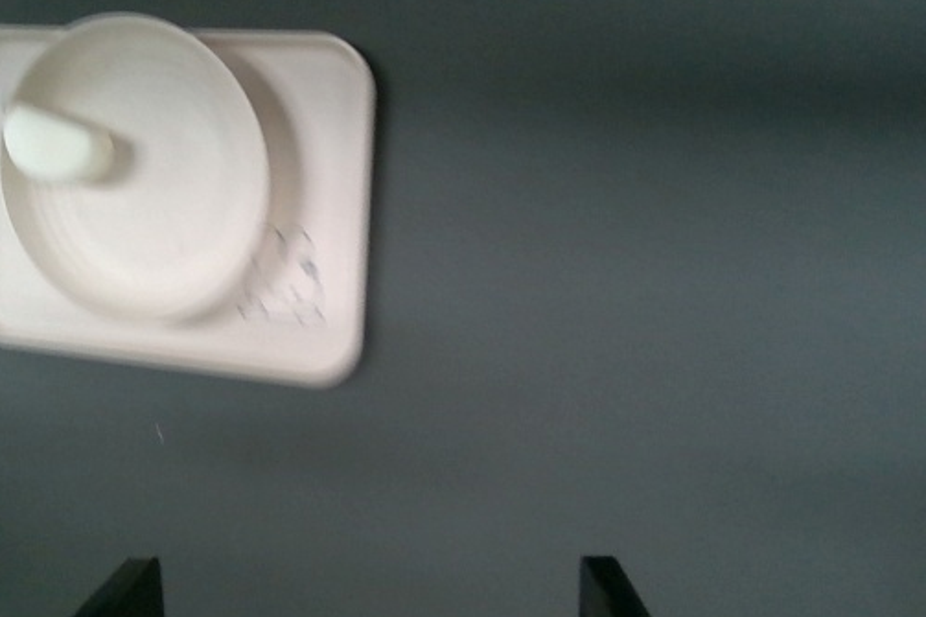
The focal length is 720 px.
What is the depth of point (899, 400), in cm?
41.9
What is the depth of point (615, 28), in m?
0.417
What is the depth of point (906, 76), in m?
0.390
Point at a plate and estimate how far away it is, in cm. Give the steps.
Location: (151, 240)
Edges: (134, 15), (134, 317)
Span in the image = 317 - 15 = 302 px
Actual span ≈ 19.8 cm
Depth = focal length * actual span / span in the image = 720 * 19.8 / 302 = 47.2 cm
